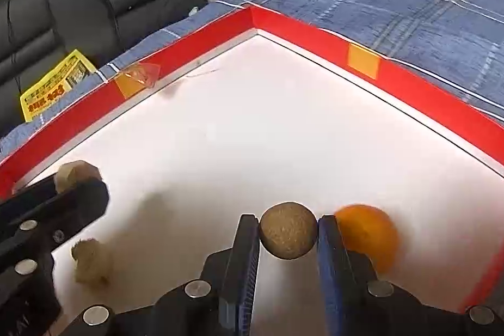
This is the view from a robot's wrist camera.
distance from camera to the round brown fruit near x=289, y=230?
0.110m.
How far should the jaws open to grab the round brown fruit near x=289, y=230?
0.020m.
